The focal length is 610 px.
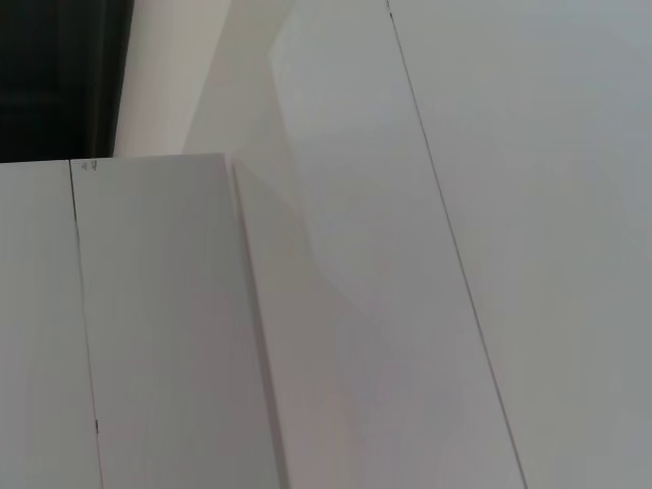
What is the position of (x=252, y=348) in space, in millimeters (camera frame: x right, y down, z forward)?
(-173, 220, 1323)

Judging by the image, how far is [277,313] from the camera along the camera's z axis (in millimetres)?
1214

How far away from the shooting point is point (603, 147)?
49.9 cm

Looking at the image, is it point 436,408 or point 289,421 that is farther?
point 289,421

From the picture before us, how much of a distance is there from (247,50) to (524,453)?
97.7cm

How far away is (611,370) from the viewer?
49.7 cm

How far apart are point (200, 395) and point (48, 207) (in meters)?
0.53

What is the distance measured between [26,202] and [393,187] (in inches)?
36.20

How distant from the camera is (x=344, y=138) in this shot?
2.953 ft

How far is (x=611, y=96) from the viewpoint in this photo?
19.33 inches

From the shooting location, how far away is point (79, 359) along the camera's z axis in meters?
1.25

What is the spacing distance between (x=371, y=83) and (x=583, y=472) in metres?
0.53

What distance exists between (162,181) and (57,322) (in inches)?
14.93

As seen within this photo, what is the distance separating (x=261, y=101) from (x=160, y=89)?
3.253 ft

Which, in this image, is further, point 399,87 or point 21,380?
point 21,380

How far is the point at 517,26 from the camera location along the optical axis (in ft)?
1.91

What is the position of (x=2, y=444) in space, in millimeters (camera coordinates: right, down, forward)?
(-622, 374, 1171)

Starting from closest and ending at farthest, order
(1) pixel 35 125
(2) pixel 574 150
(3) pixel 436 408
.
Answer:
(2) pixel 574 150 → (3) pixel 436 408 → (1) pixel 35 125

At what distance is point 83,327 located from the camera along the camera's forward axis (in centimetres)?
127.1

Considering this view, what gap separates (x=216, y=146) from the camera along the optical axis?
5.018 ft

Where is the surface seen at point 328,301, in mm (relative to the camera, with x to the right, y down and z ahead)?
(-7, 88, 988)

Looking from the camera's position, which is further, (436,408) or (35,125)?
(35,125)

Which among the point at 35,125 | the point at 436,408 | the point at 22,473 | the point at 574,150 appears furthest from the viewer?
the point at 35,125
